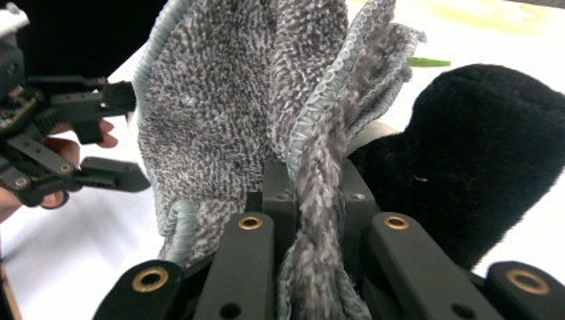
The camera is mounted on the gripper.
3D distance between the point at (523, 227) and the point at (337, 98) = 197 mm
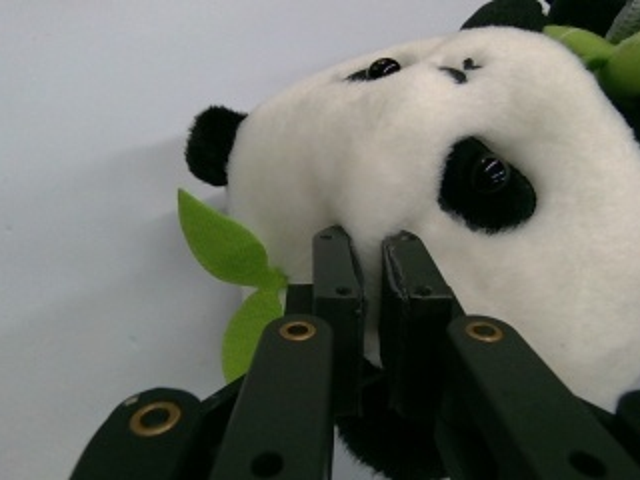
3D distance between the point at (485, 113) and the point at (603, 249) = 46 mm
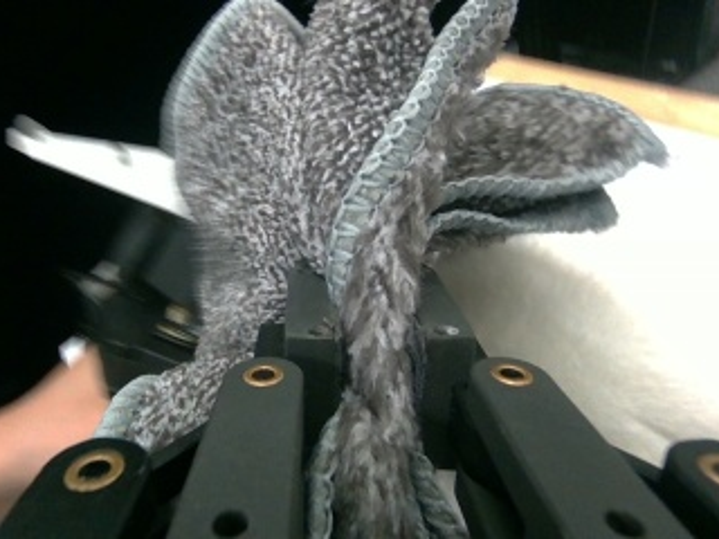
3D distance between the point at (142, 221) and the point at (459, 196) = 109 mm
